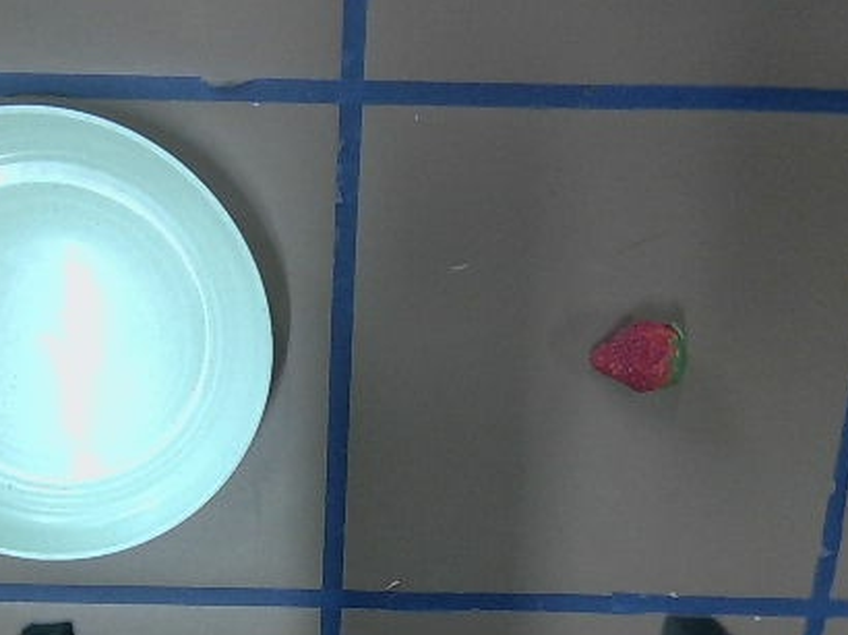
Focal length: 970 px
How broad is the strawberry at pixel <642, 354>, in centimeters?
3.9
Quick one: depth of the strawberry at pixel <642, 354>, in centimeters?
41.2
